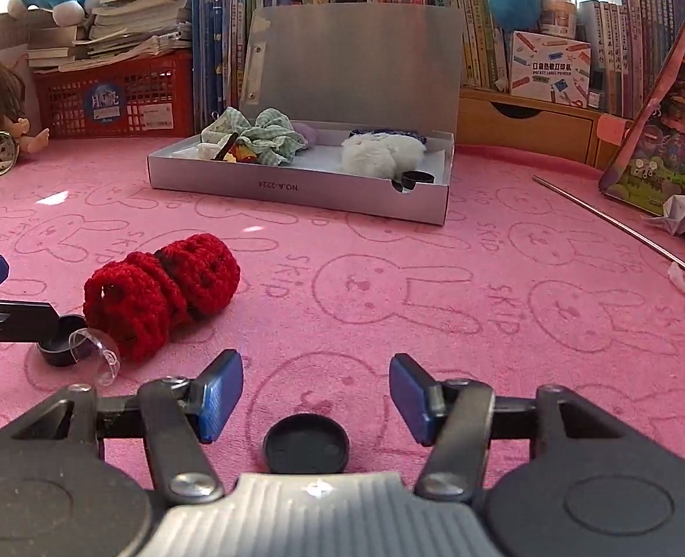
Give a pixel on a flat black cap, and its distance along the optical axis in cm. If something is missing from the image, reply 'absent'.
x=306, y=444, 17 centimetres
Find a black cup and give the pixel. If something is missing from the image, reply 'absent'.
x=62, y=346
what is distance between the red knitted roll near x=163, y=293 and the point at x=85, y=242
Round it. If something is missing from the image, reply 'absent'.
17 centimetres
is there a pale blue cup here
no
Find the distance between the point at x=677, y=109 and the camera. Round it.
36 centimetres
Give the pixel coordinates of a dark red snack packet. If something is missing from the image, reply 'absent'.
absent
Point to the grey open box. If something is missing from the image, reply 'absent'.
x=302, y=189
